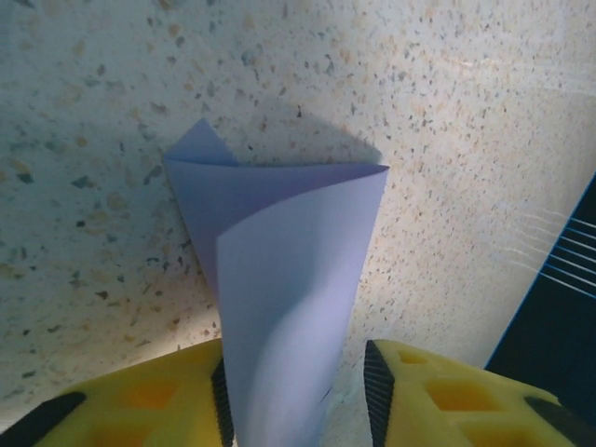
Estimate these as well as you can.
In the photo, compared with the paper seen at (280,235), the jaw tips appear lower.
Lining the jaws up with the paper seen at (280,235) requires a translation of 0.006 meters to the left and 0.028 meters up.
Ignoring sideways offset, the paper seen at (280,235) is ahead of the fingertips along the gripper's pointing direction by 0.013 meters.
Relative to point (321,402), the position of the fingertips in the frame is higher.
